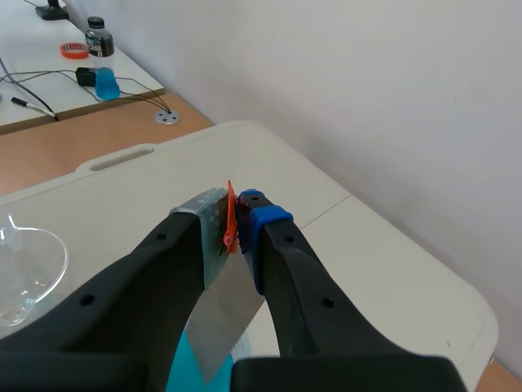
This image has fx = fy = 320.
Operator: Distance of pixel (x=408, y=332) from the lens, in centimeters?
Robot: ~38.3 centimeters
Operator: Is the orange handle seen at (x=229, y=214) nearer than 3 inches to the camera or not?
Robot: no
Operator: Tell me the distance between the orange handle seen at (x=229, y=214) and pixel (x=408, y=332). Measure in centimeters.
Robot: ~35.7 centimeters
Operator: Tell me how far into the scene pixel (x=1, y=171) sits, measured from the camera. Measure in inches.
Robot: ~28.1 inches
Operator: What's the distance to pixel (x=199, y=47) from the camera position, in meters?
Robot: ~0.882 meters
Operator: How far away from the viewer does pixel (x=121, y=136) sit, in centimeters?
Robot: ~87.0 centimeters
